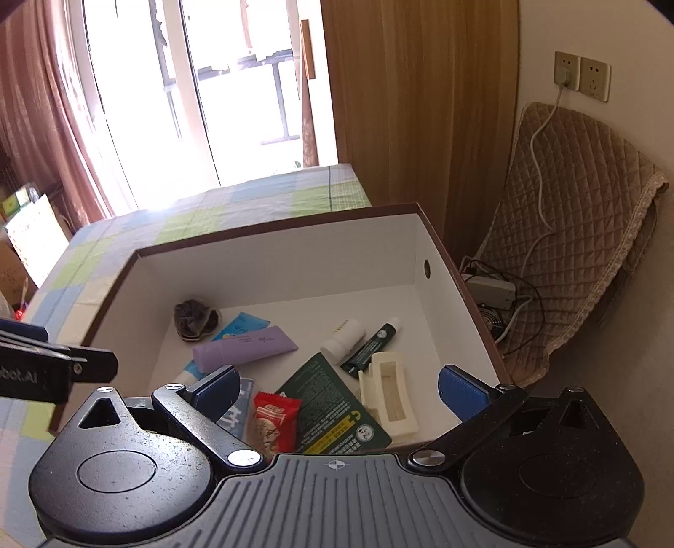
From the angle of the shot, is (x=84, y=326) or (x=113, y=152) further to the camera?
(x=113, y=152)

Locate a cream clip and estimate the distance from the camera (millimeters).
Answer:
(390, 392), 265 millimeters

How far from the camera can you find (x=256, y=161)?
2.74 meters

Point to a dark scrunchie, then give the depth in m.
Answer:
[196,318], 0.354 m

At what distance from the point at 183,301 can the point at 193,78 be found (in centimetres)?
156.6

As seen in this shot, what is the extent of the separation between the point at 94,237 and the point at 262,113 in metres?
2.66

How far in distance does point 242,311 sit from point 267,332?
0.07 meters

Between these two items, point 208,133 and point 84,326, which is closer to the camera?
point 84,326

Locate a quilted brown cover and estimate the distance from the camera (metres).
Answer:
(577, 236), 0.489 metres

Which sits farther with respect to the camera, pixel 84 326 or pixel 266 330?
pixel 84 326

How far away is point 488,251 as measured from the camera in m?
0.84

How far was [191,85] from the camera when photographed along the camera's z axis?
1.29 metres

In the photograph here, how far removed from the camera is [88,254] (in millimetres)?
581

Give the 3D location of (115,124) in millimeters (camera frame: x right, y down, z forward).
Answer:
(-1381, -1048, 1407)

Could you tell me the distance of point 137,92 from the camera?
1671 mm

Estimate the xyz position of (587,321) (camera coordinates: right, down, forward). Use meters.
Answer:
(0.585, 0.069, 0.558)

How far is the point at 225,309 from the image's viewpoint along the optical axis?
403mm

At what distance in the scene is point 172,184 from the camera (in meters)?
1.80

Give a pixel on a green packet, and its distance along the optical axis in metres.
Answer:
[333, 409], 0.254 metres

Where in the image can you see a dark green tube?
[373, 346]

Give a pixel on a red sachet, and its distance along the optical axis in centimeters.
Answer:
(274,420), 24.0 centimeters

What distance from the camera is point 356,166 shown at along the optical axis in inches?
29.02

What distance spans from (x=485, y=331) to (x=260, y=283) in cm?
26.9
